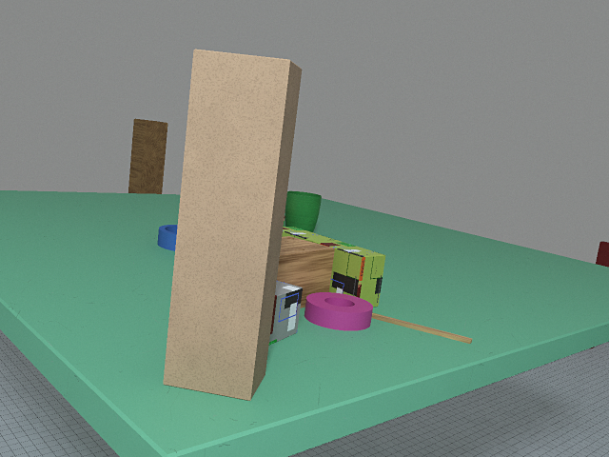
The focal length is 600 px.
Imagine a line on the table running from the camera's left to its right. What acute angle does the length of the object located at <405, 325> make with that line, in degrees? 27
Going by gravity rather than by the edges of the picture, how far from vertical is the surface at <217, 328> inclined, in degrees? 0
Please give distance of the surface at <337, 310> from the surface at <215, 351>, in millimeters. 204
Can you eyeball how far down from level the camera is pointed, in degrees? 9
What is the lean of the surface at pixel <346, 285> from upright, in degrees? 0
